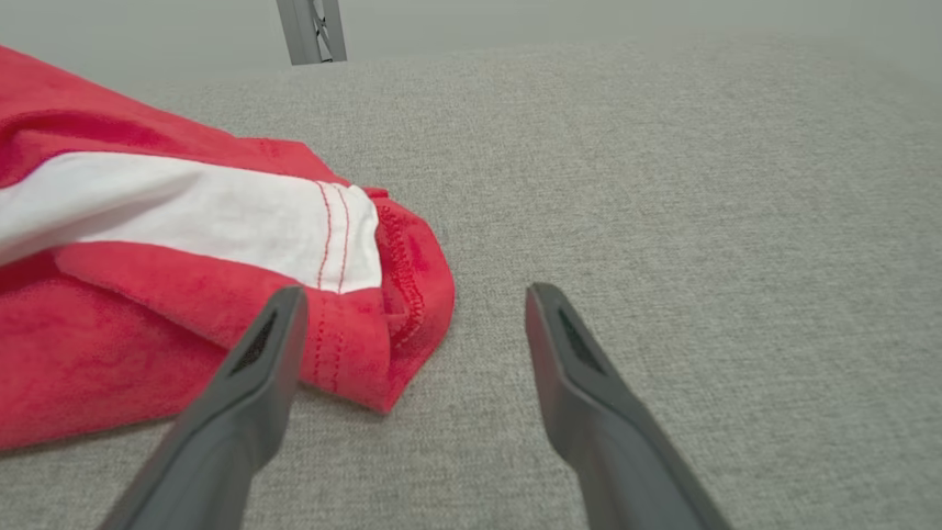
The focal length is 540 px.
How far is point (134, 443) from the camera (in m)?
0.14
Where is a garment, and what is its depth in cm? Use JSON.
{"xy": [6, 246], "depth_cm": 13.7}
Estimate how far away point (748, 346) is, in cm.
15.4
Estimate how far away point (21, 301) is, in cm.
14.2
